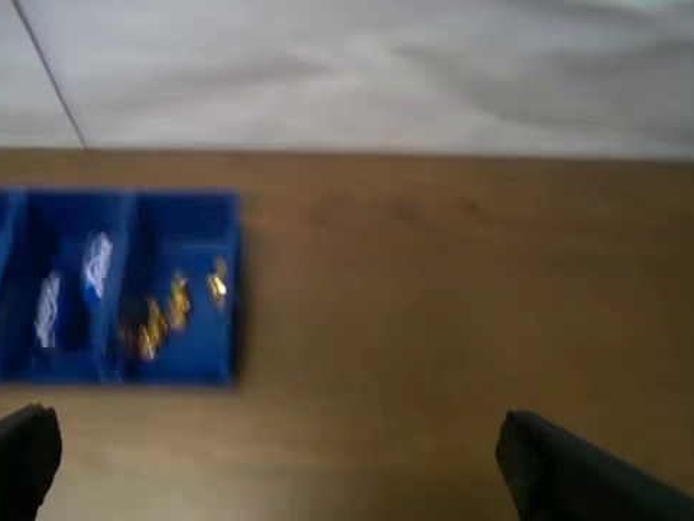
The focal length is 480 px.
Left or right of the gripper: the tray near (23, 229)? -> left
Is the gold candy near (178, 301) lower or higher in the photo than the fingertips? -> higher
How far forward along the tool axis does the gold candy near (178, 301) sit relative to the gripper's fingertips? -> about 31 centimetres
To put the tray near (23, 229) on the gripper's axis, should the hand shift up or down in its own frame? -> down
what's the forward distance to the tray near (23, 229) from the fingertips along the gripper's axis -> about 30 centimetres
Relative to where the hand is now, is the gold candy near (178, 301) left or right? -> left
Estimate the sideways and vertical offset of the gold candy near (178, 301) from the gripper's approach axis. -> left: 11 centimetres, down: 17 centimetres
